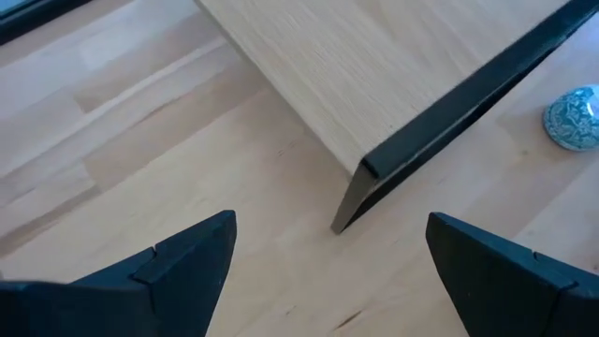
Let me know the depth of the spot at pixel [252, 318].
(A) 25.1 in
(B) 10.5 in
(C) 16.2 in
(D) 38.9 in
(B) 10.5 in
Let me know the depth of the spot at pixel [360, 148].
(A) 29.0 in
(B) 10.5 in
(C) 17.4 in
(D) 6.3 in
(D) 6.3 in
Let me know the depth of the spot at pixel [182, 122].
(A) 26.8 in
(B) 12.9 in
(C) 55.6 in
(B) 12.9 in
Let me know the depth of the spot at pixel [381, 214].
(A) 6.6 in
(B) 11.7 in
(B) 11.7 in
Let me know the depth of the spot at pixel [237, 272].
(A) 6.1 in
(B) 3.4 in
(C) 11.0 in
(C) 11.0 in
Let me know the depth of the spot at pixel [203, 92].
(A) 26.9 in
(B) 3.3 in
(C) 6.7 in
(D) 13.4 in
(D) 13.4 in
